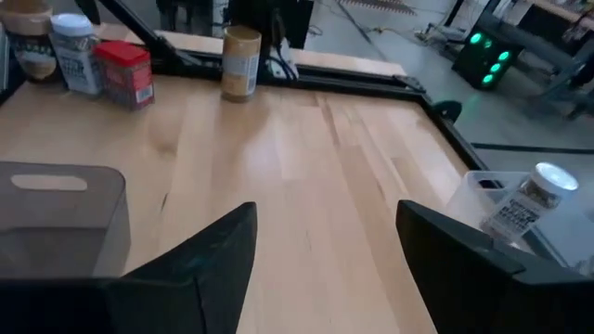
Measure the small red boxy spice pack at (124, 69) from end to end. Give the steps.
Actual size ≈ 9.3 cm
Endpoints: (121, 41), (128, 106)
Size in the image = √((128 - 121)² + (106 - 41)²) = 65 px
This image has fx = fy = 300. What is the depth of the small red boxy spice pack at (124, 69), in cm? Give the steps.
Depth = focal length · actual size / size in the image = 300 · 9.3 / 65 = 42.9 cm
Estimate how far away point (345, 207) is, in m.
0.402
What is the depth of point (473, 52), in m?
3.024
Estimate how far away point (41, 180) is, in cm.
27.2
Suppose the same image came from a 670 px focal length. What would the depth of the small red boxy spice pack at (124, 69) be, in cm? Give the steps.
Depth = focal length · actual size / size in the image = 670 · 9.3 / 65 = 95.9 cm
